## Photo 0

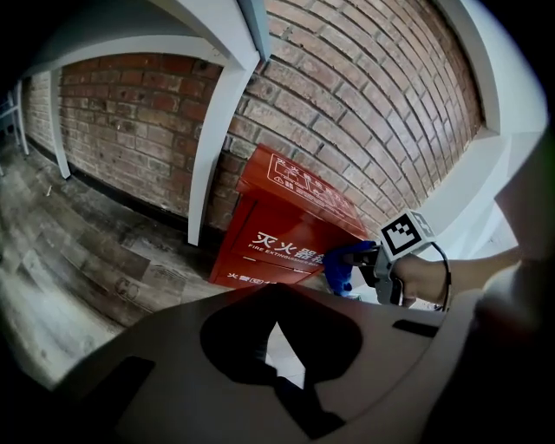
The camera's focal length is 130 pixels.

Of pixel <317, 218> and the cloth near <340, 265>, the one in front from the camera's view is pixel <317, 218>.
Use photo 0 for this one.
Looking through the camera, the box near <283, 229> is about 270 mm away.
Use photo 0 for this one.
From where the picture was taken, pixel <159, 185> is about 427 mm away.
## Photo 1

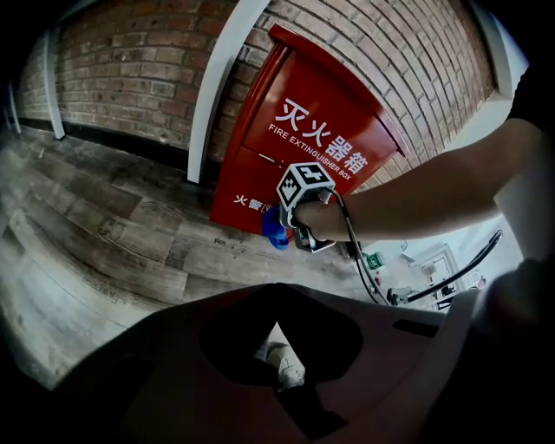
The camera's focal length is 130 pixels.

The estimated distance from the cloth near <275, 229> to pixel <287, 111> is 283 mm.
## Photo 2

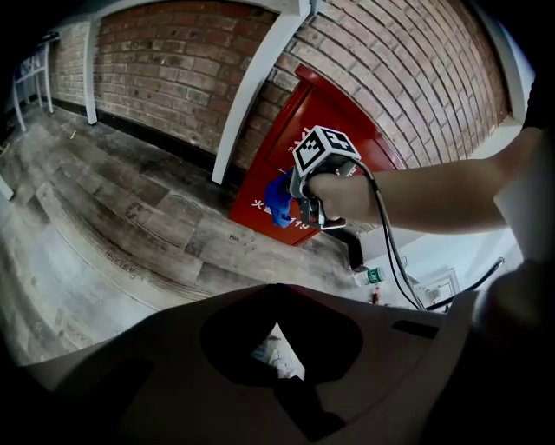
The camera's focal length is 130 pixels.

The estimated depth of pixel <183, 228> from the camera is 428 mm.
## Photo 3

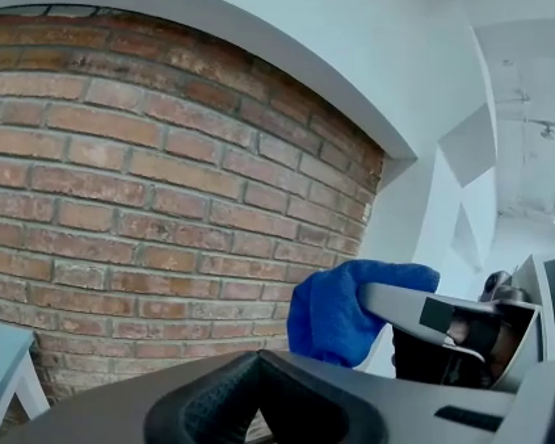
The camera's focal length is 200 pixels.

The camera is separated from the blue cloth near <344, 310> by 141 mm.
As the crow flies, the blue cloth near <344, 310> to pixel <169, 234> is 360 mm.
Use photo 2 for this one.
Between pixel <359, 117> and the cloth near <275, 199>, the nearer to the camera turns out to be pixel <359, 117>.
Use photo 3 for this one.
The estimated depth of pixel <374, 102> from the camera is 440 mm.
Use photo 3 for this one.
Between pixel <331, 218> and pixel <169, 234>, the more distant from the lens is pixel <331, 218>.
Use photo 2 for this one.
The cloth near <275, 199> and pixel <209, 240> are 310 mm apart.
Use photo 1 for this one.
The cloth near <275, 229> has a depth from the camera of 368 mm.
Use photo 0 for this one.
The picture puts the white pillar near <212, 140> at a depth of 274 mm.
